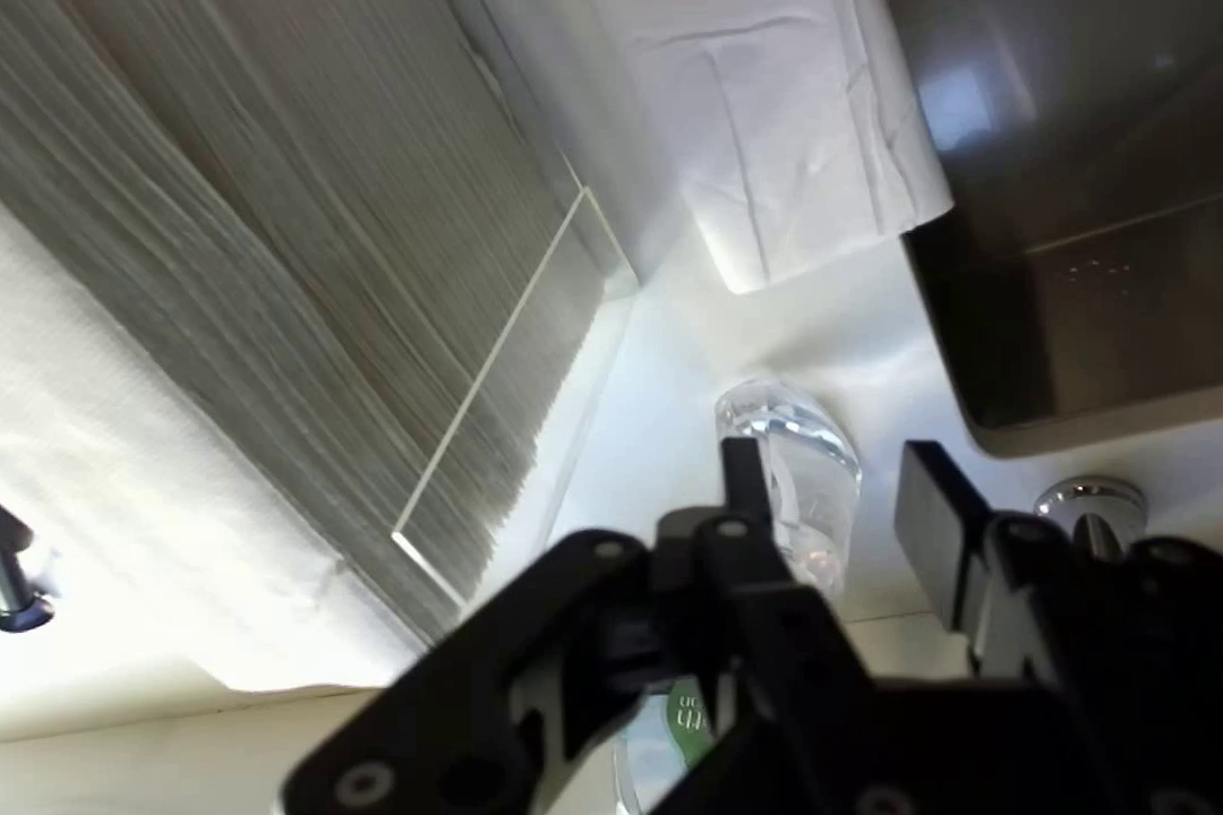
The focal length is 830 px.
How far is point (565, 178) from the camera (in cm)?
30.9
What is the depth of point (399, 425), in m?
0.210
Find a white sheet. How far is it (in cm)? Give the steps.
Location: (774, 83)
Edge pixels: (668, 150), (899, 52)
Size in the image = sqrt((899 - 668)^2 + (150 - 52)^2) = 251 px
True size ≈ 8.2 cm
Depth = focal length * true size / size in the image = 830 * 8.2 / 251 = 27.1 cm
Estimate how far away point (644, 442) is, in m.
0.401
